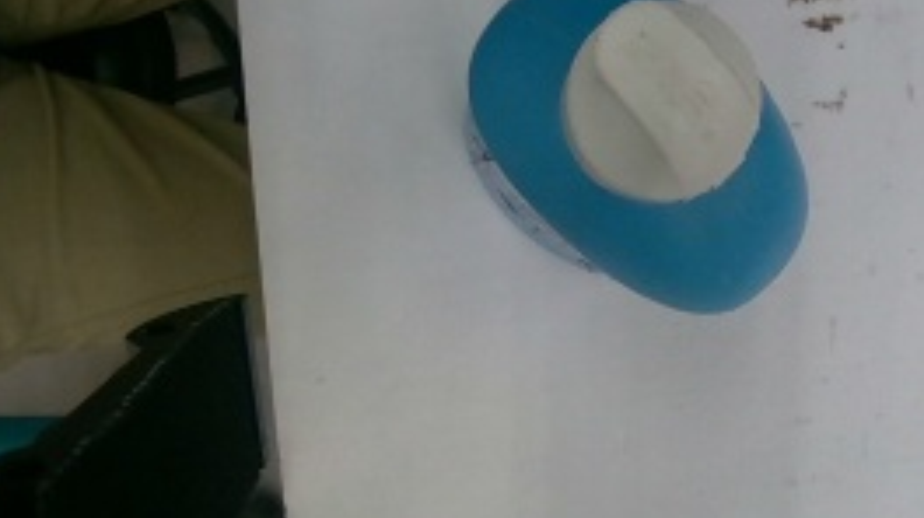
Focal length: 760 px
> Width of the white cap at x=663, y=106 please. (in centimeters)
about 3.1 cm
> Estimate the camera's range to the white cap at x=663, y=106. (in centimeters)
about 11.6 cm
